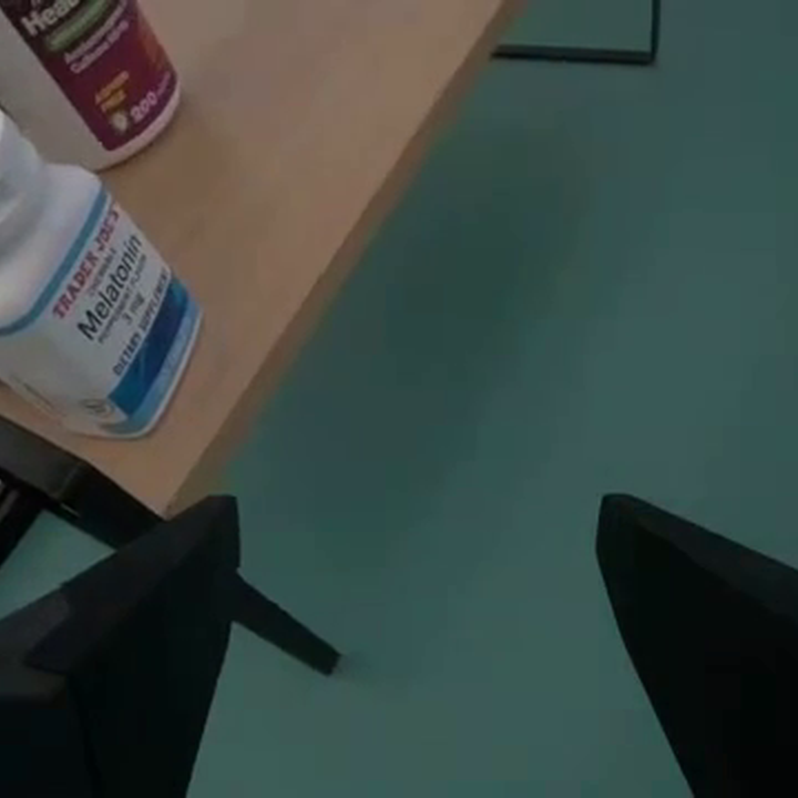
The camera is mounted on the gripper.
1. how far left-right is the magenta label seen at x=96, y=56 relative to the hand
10.3 centimeters left
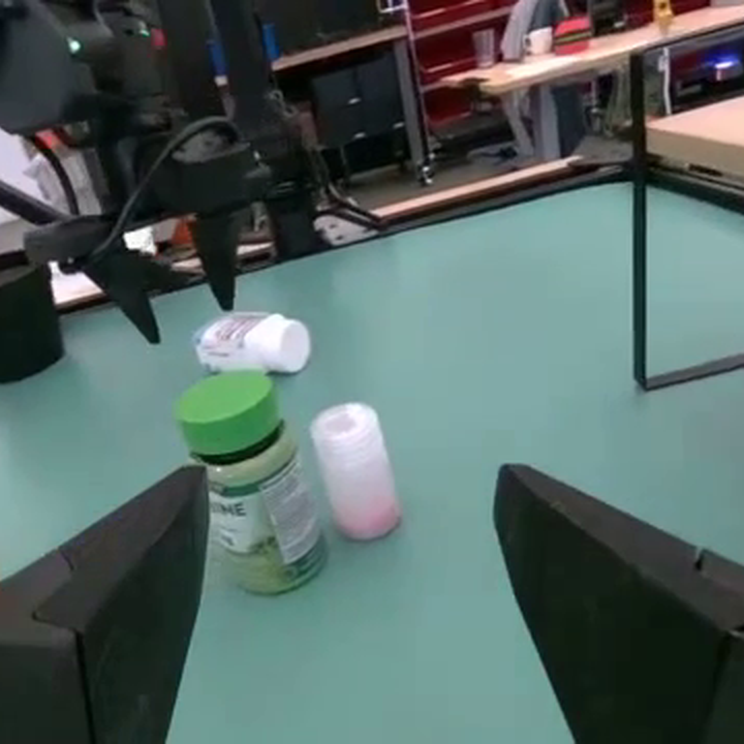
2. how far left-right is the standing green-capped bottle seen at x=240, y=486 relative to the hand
3.0 centimeters left
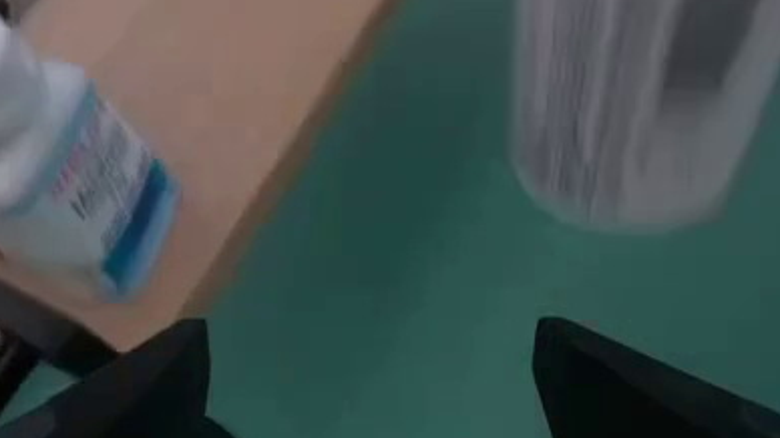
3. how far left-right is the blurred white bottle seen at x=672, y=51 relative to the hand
6.5 centimeters right
